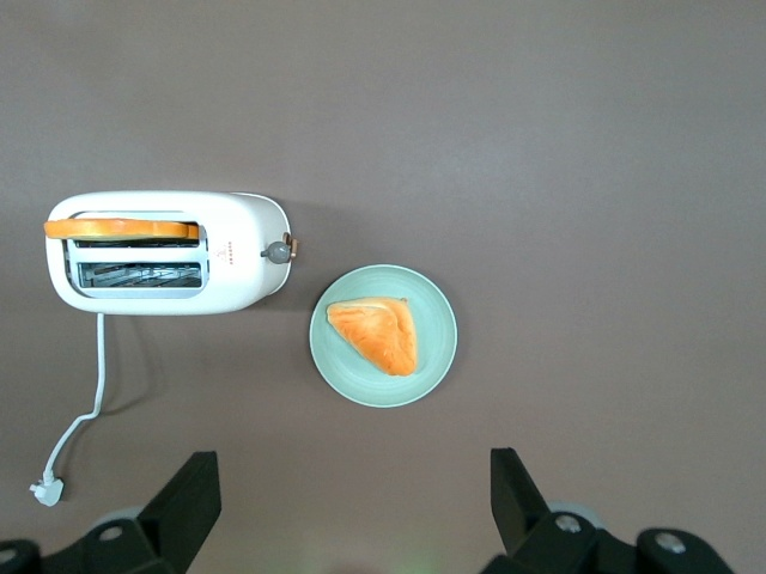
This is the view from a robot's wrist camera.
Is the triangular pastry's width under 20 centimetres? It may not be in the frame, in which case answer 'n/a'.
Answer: yes
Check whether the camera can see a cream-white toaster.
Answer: yes
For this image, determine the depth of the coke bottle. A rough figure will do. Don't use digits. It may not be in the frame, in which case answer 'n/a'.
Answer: n/a
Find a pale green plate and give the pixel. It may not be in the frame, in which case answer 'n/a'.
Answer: (438, 342)
